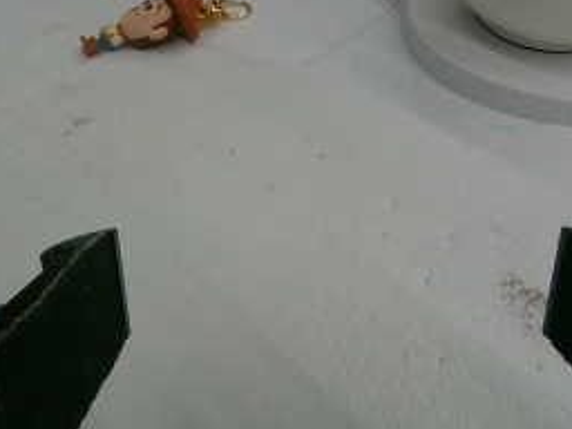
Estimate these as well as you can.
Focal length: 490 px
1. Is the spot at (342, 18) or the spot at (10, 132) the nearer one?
spot at (10, 132)
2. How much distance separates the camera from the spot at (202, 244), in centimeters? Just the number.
19.8
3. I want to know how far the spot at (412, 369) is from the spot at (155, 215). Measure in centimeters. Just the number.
12.0
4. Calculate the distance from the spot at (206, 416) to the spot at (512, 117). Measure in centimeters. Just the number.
21.2
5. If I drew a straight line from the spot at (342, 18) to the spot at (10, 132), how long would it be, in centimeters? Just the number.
21.2
